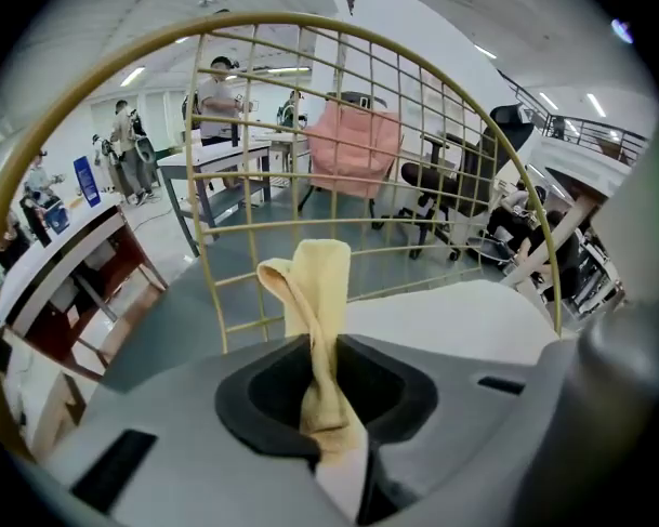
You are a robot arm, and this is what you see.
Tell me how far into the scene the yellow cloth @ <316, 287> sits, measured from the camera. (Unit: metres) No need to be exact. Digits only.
0.11
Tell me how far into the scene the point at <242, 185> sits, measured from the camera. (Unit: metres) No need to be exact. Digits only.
1.15
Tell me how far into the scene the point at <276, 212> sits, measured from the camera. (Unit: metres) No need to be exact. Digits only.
1.17
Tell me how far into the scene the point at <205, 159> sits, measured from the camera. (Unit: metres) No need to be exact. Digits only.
0.58
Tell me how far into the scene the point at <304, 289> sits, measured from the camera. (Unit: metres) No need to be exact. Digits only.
0.11
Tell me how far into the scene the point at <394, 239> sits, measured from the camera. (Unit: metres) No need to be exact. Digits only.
1.15
